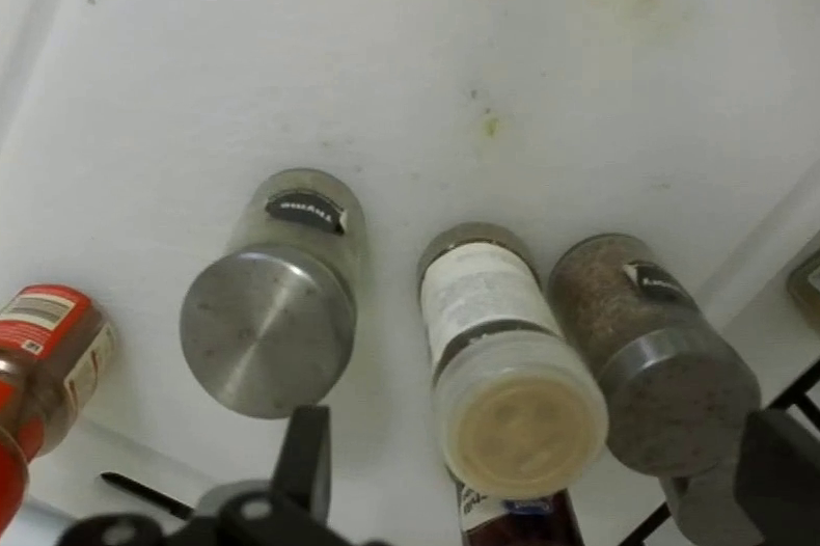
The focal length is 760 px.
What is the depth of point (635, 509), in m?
0.396
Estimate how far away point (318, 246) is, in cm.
20.9
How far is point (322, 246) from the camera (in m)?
0.211
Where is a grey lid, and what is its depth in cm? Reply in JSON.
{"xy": [270, 305], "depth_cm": 19.1}
